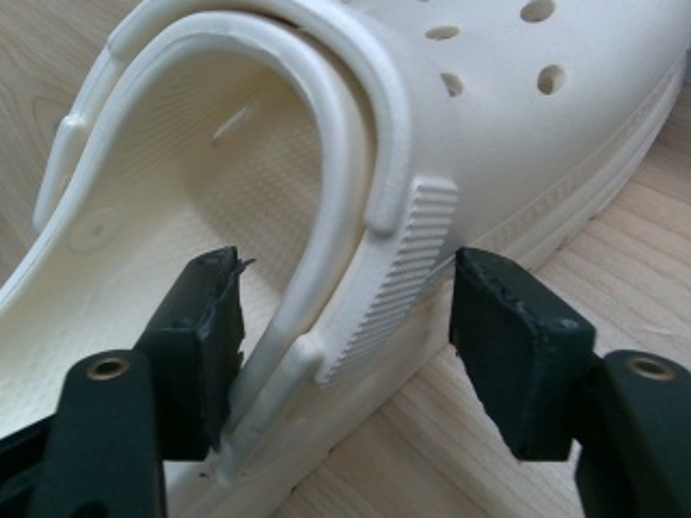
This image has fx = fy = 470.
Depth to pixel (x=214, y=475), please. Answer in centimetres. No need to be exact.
8
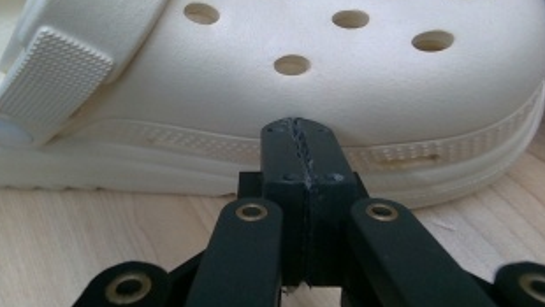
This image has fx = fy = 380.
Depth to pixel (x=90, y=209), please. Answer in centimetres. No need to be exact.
16
